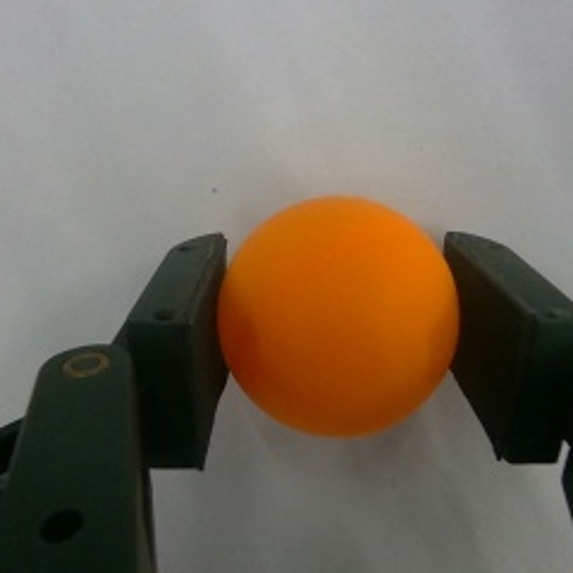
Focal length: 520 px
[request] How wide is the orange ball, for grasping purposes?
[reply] 3.8 cm
